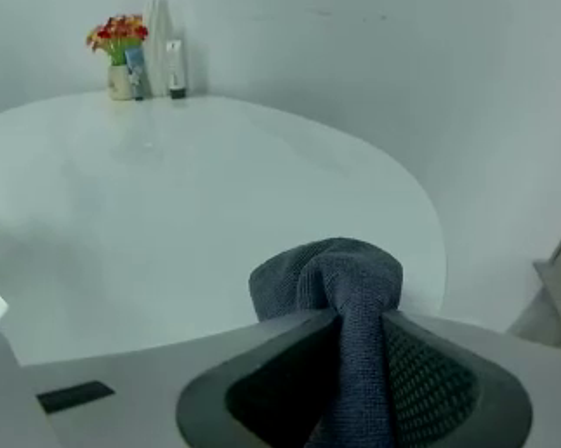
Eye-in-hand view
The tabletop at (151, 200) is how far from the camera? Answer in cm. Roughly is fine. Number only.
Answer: 25
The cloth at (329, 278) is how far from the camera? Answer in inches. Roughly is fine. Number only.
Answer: 5
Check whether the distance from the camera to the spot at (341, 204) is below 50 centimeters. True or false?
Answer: True.
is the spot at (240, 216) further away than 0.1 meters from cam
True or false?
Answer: True.
